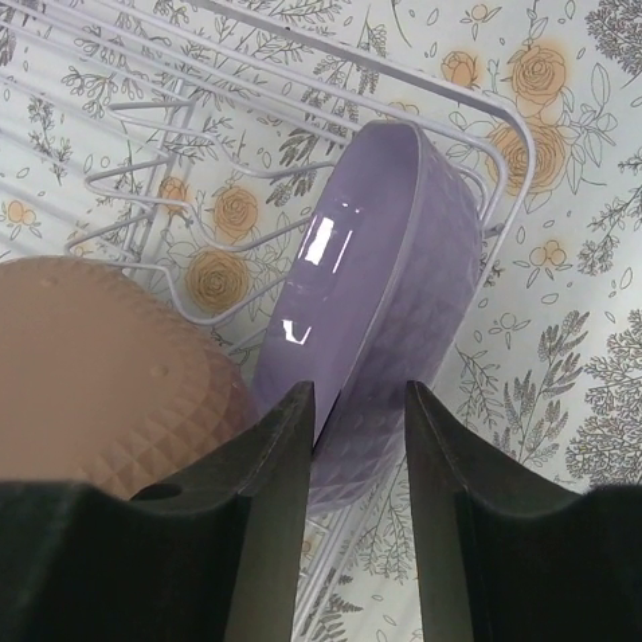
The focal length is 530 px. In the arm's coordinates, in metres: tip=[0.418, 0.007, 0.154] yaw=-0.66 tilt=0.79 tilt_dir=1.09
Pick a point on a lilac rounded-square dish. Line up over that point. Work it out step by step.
Lilac rounded-square dish: at (408, 255)
Where the gripper would land: (360, 396)
Offset right in the image: about 0.014 m
Offset up in the image: about 0.039 m
Image right, in the arm's axes = (cos(yaw), sin(yaw)) = (cos(-0.66), sin(-0.66)) = (0.790, -0.613)
Image up, in the arm's axes = (-sin(yaw), cos(yaw)) = (0.613, 0.790)
Move = offset right * image right + offset up * image up = 0.014 * (0.790, -0.613) + 0.039 * (0.613, 0.790) = (0.035, 0.022) m
Target = tip + move = (0.418, 0.007) + (0.035, 0.022) = (0.453, 0.029) m
Length of the move = sqrt(0.035^2 + 0.022^2) = 0.041 m
Lined up to begin with (within 0.02 m)? 0.041 >= 0.02, so no
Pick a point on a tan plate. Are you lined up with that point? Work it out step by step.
Tan plate: at (71, 376)
Where the gripper would land: (360, 396)
Offset right in the image: about -0.097 m
Offset up in the image: about 0.001 m
Image right, in the arm's axes = (cos(yaw), sin(yaw)) = (cos(-0.66), sin(-0.66)) = (0.790, -0.613)
Image up, in the arm's axes = (-sin(yaw), cos(yaw)) = (0.613, 0.790)
Move = offset right * image right + offset up * image up = -0.097 * (0.790, -0.613) + 0.001 * (0.613, 0.790) = (-0.076, 0.060) m
Target = tip + move = (0.418, 0.007) + (-0.076, 0.060) = (0.342, 0.067) m
Length of the move = sqrt((-0.076)^2 + 0.060^2) = 0.097 m
Lined up (within 0.02 m)? 0.097 >= 0.02, so no
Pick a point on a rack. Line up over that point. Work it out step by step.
Rack: at (137, 47)
Where the gripper would land: (360, 396)
Offset right in the image: about -0.158 m
Offset up in the image: about 0.165 m
Image right, in the arm's axes = (cos(yaw), sin(yaw)) = (cos(-0.66), sin(-0.66)) = (0.790, -0.613)
Image up, in the arm's axes = (-sin(yaw), cos(yaw)) = (0.613, 0.790)
Move = offset right * image right + offset up * image up = -0.158 * (0.790, -0.613) + 0.165 * (0.613, 0.790) = (-0.024, 0.227) m
Target = tip + move = (0.418, 0.007) + (-0.024, 0.227) = (0.394, 0.234) m
Length of the move = sqrt((-0.024)^2 + 0.227^2) = 0.228 m
Lined up to begin with (within 0.02 m)? 0.228 >= 0.02, so no
